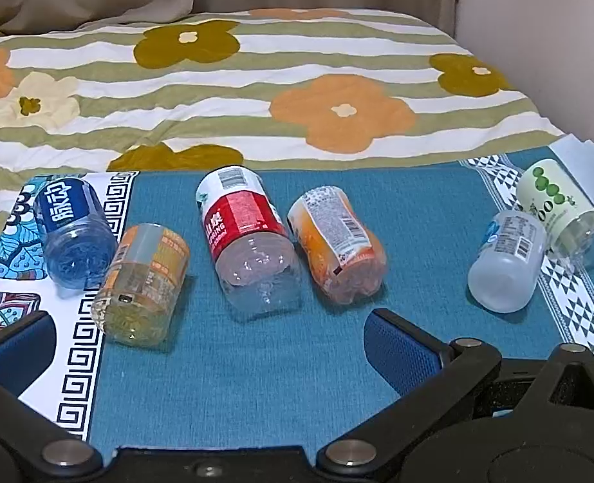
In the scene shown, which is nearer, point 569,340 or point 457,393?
point 457,393

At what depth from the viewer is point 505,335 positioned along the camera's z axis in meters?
0.376

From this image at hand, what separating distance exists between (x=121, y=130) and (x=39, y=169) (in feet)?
0.591

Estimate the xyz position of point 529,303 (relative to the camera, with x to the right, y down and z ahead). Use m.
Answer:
(0.214, 0.058, 0.400)

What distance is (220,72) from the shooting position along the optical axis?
0.999 metres

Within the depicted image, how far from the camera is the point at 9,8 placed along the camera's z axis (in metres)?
1.226

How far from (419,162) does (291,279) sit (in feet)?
1.739

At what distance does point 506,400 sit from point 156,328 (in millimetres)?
277

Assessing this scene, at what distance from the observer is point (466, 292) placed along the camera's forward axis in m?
0.406

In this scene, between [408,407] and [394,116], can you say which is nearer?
[408,407]

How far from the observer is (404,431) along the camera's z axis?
71mm

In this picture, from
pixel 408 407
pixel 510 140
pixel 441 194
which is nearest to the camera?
pixel 408 407

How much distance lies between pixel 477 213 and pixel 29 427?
48.0cm

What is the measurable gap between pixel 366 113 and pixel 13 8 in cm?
119.9

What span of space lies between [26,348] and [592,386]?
0.137m

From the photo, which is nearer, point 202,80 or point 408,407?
point 408,407

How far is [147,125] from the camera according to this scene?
87.7 centimetres

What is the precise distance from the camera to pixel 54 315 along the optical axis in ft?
1.168

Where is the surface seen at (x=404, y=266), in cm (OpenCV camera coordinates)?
(9.6, 2.3, 42.3)

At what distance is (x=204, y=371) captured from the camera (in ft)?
1.113

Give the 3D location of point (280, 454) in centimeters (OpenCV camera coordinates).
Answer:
(-0.1, 3.1, 6.5)

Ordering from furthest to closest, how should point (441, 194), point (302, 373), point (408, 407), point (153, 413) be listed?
point (441, 194), point (302, 373), point (153, 413), point (408, 407)

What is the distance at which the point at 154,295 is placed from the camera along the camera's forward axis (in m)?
0.323
